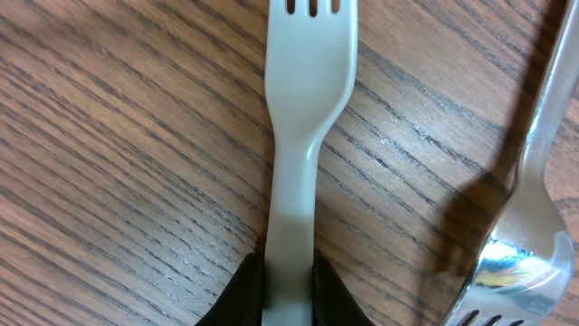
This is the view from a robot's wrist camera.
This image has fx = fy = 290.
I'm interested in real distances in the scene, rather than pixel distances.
The segment joining the point at (58, 80) and the point at (246, 42) has a length of 6cm.
Measured from the camera, the point at (45, 97) is 9cm away.
Taking depth into account, the point at (438, 145) and the point at (45, 97) are 12cm apart.
The point at (270, 76) appears at a camera distance of 8cm.
The distance from the camera to the point at (438, 145) comes out to 9cm.
The depth of the point at (58, 80) is 9cm.
In camera coordinates, the point at (335, 111) has a depth of 8cm.
The scene depth at the point at (246, 42) is 9cm.
